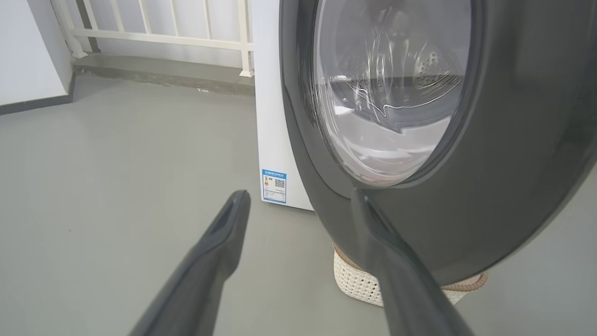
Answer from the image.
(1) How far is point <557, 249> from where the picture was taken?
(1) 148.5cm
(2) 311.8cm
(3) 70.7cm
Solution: 3
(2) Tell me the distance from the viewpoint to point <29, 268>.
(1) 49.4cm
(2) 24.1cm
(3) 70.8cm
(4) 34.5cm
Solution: 1
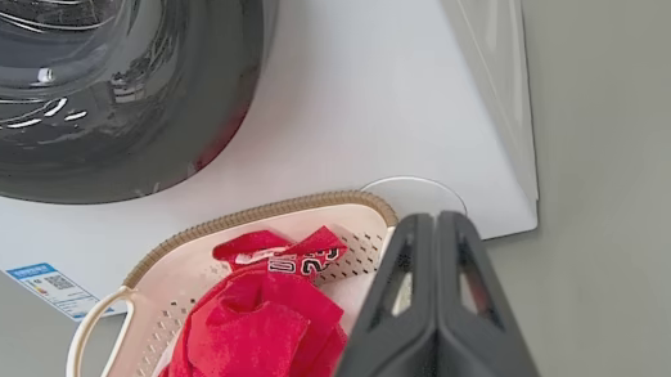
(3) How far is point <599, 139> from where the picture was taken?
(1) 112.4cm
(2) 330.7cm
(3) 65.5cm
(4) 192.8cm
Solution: 3
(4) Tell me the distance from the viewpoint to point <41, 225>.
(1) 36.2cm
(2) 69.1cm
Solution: 2
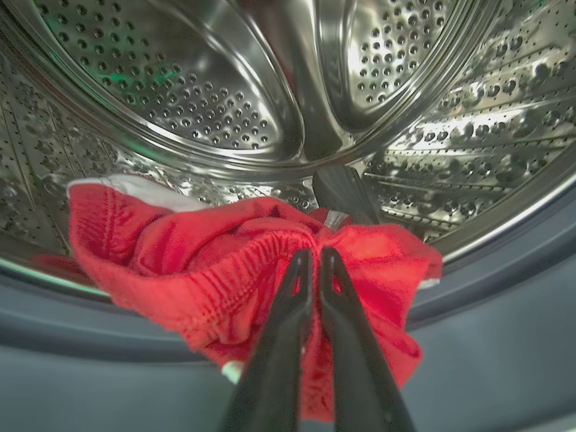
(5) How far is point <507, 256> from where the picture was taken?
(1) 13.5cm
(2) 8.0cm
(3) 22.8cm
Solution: 1
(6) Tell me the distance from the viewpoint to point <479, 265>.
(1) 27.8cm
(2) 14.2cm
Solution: 2
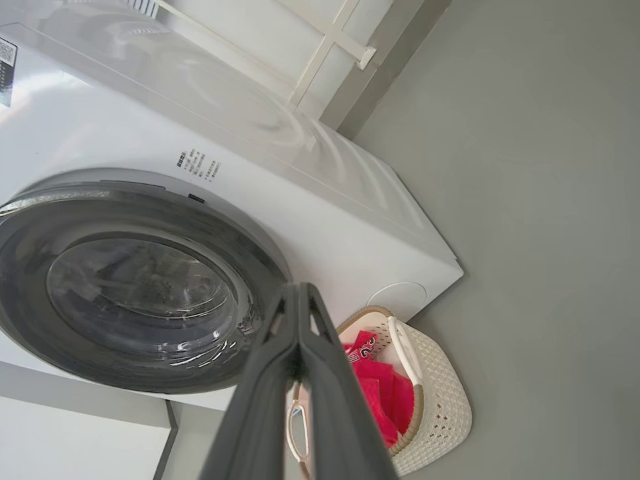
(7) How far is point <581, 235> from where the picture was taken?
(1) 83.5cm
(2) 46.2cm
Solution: 2
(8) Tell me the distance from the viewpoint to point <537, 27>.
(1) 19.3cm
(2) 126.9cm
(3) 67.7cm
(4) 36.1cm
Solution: 3
